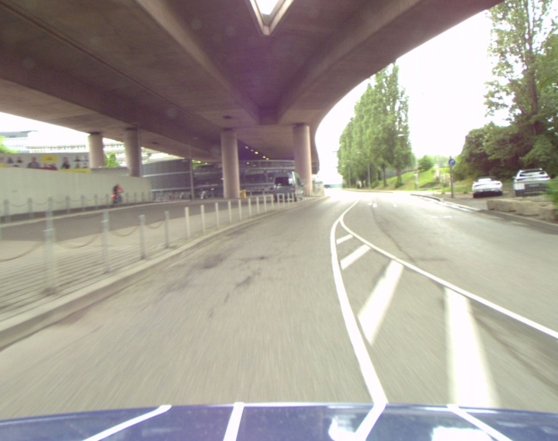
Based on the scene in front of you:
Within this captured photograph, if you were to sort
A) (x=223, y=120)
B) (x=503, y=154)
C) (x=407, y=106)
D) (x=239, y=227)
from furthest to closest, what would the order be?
(x=407, y=106)
(x=223, y=120)
(x=503, y=154)
(x=239, y=227)

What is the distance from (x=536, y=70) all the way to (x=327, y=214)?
27206 millimetres

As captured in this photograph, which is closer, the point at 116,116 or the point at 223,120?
the point at 116,116

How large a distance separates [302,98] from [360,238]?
2884cm

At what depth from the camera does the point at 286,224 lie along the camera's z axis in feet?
55.4

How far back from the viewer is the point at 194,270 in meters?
8.69

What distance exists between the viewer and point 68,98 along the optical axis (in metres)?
33.5

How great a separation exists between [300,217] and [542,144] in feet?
84.9

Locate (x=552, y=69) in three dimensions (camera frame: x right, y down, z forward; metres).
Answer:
(22.09, -12.43, 35.88)

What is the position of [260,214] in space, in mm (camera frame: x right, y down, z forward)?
(-1014, -308, 19954)

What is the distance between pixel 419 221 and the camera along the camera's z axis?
16.3m

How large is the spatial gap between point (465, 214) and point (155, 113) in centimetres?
4236

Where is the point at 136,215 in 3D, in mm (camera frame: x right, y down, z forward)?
(-7774, -284, 21655)

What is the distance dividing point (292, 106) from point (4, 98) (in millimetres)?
25812

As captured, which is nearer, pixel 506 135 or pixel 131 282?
pixel 131 282

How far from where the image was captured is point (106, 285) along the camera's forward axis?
6610mm

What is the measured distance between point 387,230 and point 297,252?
4.78 metres

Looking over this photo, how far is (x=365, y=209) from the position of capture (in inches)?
944

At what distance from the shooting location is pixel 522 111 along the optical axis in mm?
35504

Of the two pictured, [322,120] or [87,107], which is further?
[322,120]

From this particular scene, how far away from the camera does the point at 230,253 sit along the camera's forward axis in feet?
35.7

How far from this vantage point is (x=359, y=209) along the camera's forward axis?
24050 millimetres

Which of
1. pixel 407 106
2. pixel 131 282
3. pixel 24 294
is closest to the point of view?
pixel 24 294
